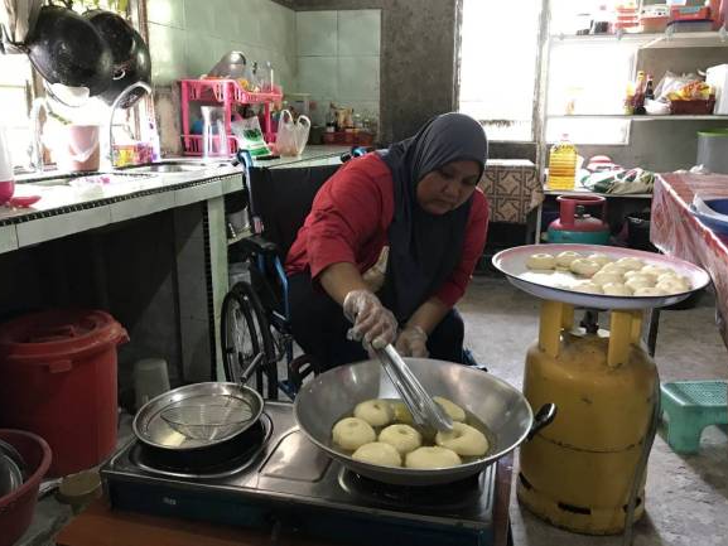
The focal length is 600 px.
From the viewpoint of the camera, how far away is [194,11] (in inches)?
121

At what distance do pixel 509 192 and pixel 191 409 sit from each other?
2943 millimetres

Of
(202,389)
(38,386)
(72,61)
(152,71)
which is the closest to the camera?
(202,389)

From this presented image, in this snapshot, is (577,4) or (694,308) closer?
(694,308)

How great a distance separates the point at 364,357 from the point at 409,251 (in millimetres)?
323

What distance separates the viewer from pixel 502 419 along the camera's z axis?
103 cm

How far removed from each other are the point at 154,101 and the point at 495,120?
246cm

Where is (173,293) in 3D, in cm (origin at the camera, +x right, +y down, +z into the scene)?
(-73, 8, 230)

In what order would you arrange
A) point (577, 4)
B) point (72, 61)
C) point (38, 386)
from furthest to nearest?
point (577, 4), point (72, 61), point (38, 386)

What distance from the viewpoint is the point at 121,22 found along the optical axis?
2.34 m

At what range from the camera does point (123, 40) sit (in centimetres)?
234

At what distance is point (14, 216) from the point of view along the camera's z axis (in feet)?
4.43

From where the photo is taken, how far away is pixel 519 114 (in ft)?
14.0

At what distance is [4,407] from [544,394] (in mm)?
1494

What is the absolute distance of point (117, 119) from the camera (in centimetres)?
273

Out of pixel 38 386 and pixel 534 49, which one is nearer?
pixel 38 386

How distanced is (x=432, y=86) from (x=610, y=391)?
3.25m

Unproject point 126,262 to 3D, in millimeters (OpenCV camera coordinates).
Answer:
(-935, -40, 2357)

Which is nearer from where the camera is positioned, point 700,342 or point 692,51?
point 700,342

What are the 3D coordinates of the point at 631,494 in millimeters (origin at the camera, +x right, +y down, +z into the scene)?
(646, 536, 1437)

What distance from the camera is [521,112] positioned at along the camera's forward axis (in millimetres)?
4271

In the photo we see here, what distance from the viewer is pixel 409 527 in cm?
85

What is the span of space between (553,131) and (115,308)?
10.7 feet
